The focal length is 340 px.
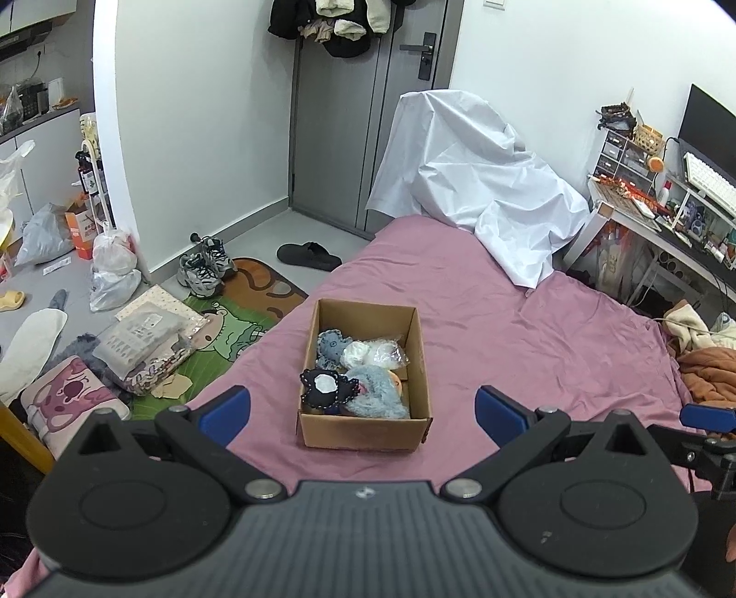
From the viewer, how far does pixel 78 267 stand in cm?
126.2

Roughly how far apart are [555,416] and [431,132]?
94.4cm

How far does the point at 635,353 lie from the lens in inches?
23.98

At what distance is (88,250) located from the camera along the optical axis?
1281mm

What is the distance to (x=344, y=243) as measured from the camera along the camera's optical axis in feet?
5.42

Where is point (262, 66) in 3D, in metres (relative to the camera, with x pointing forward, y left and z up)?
(1.194, 0.448, 1.066)

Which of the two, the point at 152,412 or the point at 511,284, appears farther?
the point at 152,412

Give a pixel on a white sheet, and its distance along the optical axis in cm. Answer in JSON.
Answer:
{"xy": [478, 183], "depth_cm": 96.0}

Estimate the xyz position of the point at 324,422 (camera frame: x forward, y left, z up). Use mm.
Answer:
(370, 44, -131)

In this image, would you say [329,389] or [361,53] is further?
[361,53]

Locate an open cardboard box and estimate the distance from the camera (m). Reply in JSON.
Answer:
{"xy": [368, 428], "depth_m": 0.377}

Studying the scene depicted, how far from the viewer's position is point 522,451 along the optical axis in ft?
0.23

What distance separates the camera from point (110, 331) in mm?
1031

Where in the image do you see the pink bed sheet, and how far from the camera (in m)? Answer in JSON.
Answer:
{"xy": [528, 331], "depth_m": 0.624}

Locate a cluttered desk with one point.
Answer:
[666, 215]

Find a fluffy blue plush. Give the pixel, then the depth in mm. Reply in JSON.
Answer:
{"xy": [375, 395], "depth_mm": 412}

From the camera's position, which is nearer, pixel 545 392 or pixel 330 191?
pixel 545 392

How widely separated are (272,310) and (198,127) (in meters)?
0.81

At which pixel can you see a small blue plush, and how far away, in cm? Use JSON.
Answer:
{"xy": [331, 345], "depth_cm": 51.4}

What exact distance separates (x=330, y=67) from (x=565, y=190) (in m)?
1.15

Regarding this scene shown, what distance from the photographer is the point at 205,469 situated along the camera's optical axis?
0.210 feet

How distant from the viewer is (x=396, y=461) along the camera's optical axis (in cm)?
42.1

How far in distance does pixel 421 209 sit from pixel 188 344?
2.819ft
